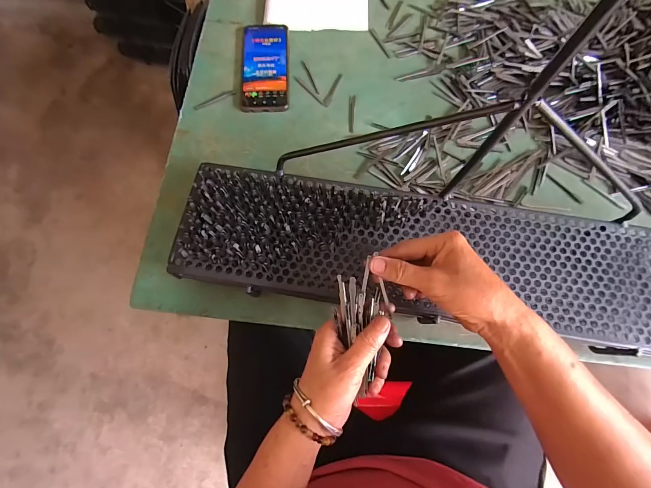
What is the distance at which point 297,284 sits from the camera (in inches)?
13.84

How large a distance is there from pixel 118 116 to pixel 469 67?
4.141 ft

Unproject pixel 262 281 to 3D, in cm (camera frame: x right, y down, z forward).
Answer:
(-7.1, 4.2, 35.2)

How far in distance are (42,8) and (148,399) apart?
155.9 centimetres

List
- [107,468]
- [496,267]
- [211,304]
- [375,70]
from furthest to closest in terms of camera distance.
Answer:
[107,468]
[375,70]
[211,304]
[496,267]

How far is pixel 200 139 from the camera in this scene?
476 mm

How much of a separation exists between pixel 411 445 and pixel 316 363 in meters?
0.221

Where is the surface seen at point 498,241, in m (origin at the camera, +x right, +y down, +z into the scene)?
(0.203, -0.003, 0.367)

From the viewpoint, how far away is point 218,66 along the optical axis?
0.515 m

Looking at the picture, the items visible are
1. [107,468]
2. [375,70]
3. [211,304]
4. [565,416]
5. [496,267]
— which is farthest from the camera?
[107,468]

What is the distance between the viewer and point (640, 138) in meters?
0.456

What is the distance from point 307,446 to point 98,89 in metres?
1.503

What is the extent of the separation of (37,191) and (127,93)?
485mm

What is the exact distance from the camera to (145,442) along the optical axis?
2.977ft

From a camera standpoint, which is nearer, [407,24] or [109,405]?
[407,24]

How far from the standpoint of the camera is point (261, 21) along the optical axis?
539mm

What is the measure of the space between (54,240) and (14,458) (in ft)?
2.181

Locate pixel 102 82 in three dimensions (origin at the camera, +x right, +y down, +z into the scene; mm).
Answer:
(-874, -633, 1225)

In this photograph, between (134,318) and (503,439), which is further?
(134,318)

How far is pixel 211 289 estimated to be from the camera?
0.414 m

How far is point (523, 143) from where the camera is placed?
477 mm

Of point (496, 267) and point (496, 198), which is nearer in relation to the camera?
point (496, 267)

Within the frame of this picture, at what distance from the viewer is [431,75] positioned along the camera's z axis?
51.1 cm
